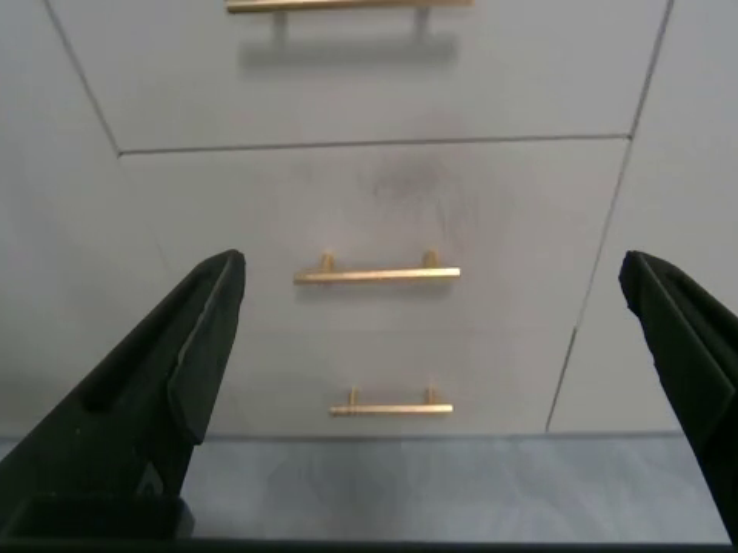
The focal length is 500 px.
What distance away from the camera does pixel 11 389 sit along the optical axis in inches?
26.92

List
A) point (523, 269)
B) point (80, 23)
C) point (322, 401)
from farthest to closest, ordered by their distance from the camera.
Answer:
point (322, 401)
point (523, 269)
point (80, 23)

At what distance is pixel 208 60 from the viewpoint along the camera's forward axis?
13.26 inches

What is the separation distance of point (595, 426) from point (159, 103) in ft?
2.13

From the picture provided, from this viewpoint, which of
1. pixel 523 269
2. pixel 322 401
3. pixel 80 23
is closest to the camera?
pixel 80 23

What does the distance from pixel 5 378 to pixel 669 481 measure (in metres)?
0.92

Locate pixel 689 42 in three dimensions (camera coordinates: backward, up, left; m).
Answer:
(-0.310, 0.153, -0.209)

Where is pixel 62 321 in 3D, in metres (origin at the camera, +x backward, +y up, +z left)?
(-0.557, -0.049, 0.330)

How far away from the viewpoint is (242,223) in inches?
17.06

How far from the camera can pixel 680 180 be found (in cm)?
38.5

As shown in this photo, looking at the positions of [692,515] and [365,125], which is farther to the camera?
[692,515]

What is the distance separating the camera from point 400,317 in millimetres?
515

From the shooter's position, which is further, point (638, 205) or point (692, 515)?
point (692, 515)

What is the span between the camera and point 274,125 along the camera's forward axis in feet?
1.21

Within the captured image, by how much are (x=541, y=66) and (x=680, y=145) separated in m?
0.13

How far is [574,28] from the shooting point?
0.31m

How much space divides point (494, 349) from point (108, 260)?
40.1 centimetres

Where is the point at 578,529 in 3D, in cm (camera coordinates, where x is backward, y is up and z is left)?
(-67.2, -35.3, -29.2)

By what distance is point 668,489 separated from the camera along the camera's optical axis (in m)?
0.69

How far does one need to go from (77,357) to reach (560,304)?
555 millimetres

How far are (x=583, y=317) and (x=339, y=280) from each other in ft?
0.86

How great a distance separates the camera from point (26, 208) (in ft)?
1.44

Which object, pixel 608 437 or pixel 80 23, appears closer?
pixel 80 23
